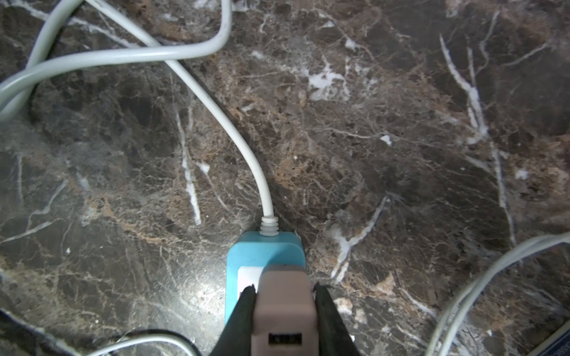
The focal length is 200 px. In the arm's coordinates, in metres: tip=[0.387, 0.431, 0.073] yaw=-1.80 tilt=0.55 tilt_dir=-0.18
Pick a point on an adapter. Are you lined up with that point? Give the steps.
Adapter: at (284, 311)
Spot straight below the gripper: (283, 297)
Gap right in the image ≈ 0.001 m
Gap up in the image ≈ 0.004 m
Image right, in the arm's axes = (cos(yaw), sin(yaw)) = (cos(-1.80), sin(-1.80)) = (-0.227, -0.974)
Image up, in the arm's axes = (-sin(yaw), cos(yaw)) = (0.974, -0.227)
Move = gap right × image right + gap up × image up = 0.001 × (-0.227, -0.974) + 0.004 × (0.974, -0.227) = (0.004, -0.002) m
New position = tip + move = (0.387, 0.431) + (0.004, -0.002) = (0.391, 0.429) m
Length of the move = √(0.004² + (-0.002)²) = 0.004 m
Lined up (within 0.02 m)? 0.004 < 0.02, so yes
